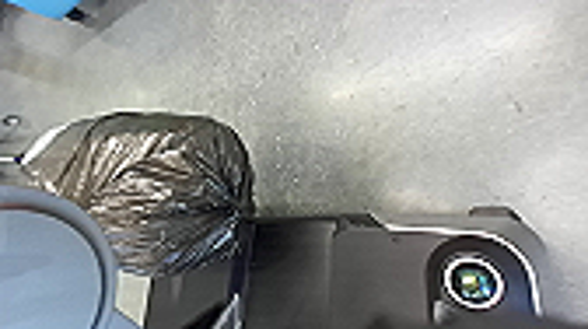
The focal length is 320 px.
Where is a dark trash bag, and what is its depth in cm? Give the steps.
Pixel: (152, 169)
Edge pixels: (95, 119), (231, 250)
Size in the image = √((231 − 95)² + (250 − 119)²) = 189 px
Real size ≈ 28.0 cm
Depth = focal length × real size ÷ size in the image = 320 × 28.0 ÷ 189 = 47.4 cm
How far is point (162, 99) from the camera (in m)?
1.147
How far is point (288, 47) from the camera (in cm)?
85.6
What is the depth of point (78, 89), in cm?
153.2
